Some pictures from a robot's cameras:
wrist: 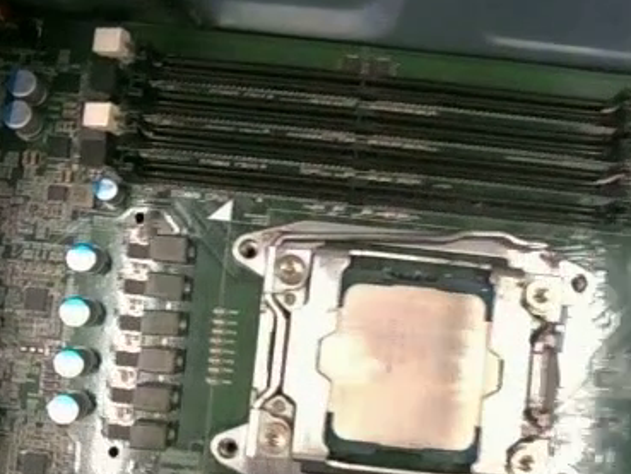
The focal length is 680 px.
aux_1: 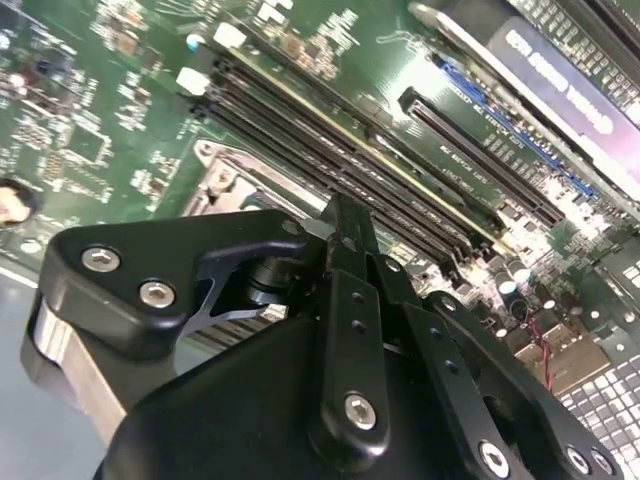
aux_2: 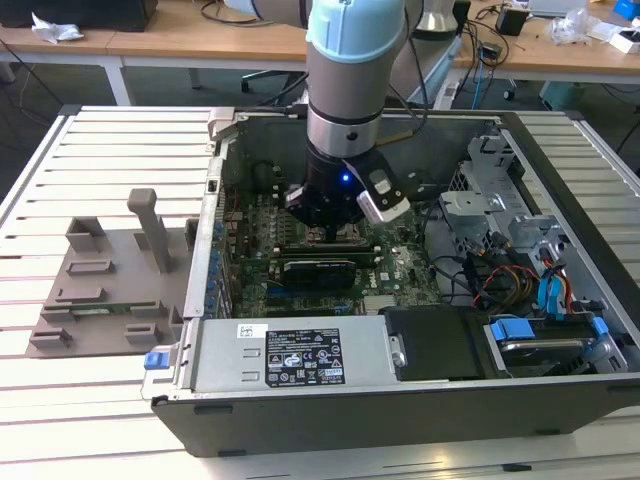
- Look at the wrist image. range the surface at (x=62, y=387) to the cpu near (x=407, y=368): 98 millimetres
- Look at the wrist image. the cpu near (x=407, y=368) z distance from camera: 183 millimetres
